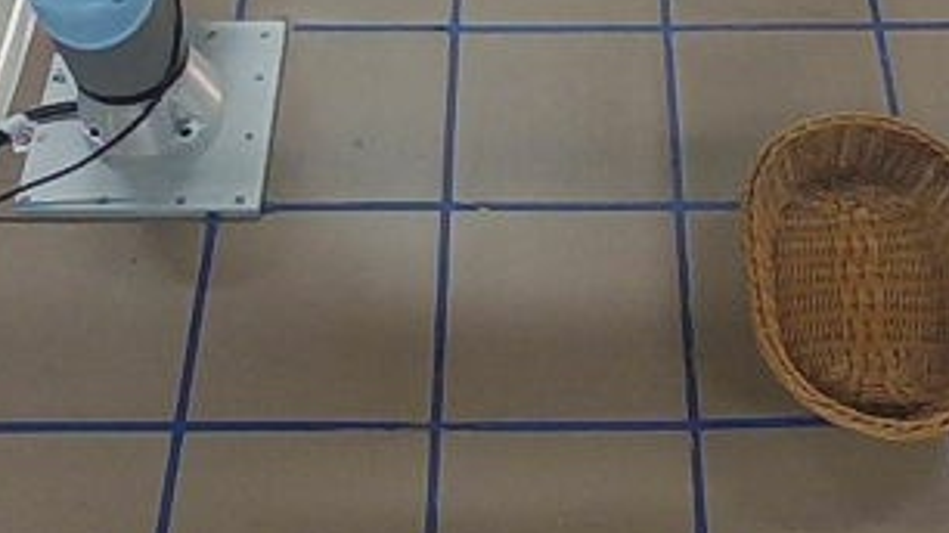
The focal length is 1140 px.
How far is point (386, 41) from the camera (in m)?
1.29
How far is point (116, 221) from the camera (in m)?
1.18
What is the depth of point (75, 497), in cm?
103.4
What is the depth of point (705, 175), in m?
1.20
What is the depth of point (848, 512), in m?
1.02
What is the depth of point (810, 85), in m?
1.26
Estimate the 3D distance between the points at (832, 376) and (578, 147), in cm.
36.4
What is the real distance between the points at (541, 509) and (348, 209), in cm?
37.8
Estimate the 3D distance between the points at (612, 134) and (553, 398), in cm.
31.2
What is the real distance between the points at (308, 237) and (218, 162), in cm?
13.1
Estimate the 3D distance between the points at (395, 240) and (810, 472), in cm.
46.7
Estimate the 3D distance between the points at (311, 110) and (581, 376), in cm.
43.4
